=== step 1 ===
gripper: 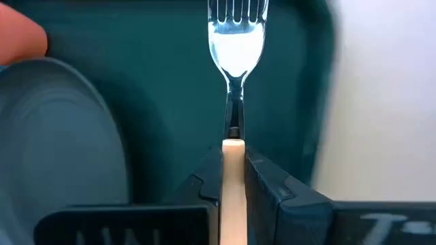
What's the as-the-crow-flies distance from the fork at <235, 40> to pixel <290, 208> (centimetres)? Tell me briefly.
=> About 8.8 cm.
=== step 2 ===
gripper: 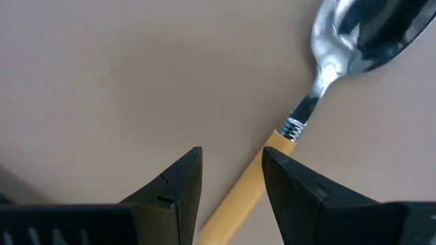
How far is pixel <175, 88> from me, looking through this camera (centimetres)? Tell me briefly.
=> Maybe 13.4 cm.
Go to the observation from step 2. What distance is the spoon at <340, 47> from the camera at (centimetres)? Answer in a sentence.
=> It's about 11.5 cm away.
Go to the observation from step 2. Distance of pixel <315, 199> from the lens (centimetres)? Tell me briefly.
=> Approximately 6.3 cm.
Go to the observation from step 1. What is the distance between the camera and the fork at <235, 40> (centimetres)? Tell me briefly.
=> Around 11.6 cm.
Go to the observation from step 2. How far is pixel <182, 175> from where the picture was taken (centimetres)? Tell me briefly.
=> Maybe 7.4 cm.
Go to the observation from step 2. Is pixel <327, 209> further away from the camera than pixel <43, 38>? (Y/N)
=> N.
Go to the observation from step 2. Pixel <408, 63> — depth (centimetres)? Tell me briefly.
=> Looks like 11.1 cm.
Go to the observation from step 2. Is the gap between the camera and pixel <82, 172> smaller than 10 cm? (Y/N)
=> N.
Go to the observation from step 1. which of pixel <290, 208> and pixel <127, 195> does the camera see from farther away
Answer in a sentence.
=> The more distant is pixel <127, 195>.
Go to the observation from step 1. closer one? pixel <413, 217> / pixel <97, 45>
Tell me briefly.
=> Pixel <413, 217>, by the look of it.
